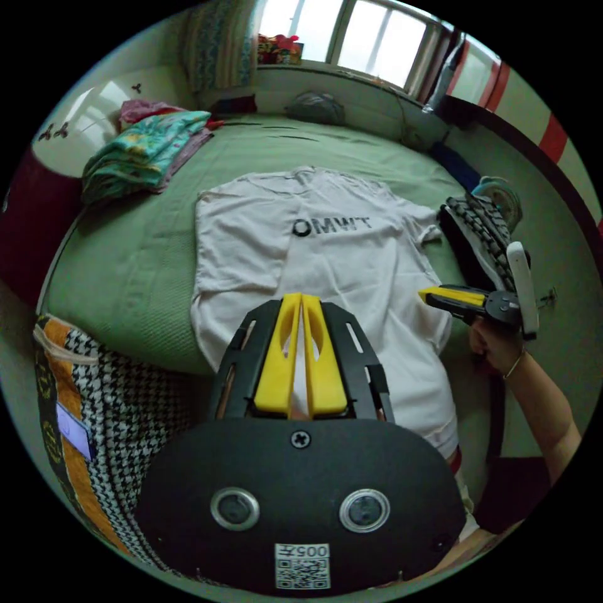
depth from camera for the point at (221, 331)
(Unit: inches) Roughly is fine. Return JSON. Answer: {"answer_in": 10}
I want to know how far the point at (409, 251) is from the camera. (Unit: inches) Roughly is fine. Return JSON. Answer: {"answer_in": 14}
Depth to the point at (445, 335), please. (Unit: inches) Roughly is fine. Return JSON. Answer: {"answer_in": 12}
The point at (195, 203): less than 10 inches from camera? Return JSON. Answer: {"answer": false}
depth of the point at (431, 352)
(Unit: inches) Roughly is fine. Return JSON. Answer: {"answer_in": 11}
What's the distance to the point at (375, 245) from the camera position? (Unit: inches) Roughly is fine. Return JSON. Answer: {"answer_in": 14}
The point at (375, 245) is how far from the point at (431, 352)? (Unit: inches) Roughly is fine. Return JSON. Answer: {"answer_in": 10}
